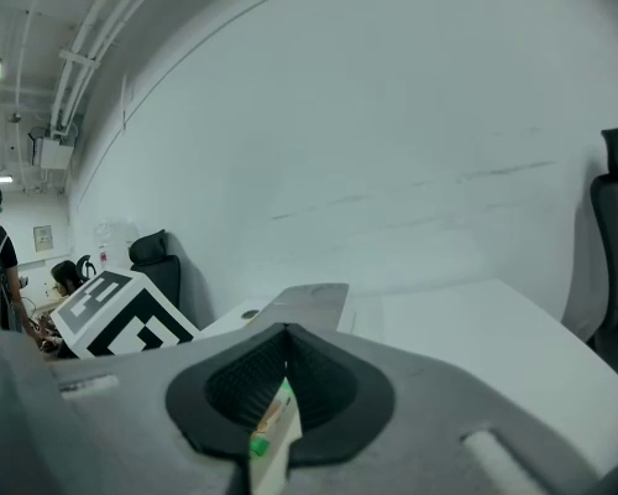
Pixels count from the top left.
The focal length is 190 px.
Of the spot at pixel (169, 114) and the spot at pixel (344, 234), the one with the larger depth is the spot at pixel (169, 114).
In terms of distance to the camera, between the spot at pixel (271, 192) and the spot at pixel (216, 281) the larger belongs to the spot at pixel (216, 281).
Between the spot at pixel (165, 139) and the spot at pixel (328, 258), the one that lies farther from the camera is the spot at pixel (165, 139).
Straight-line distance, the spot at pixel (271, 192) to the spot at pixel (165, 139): 782 millimeters.
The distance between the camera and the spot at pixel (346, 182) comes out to 547 millimeters.
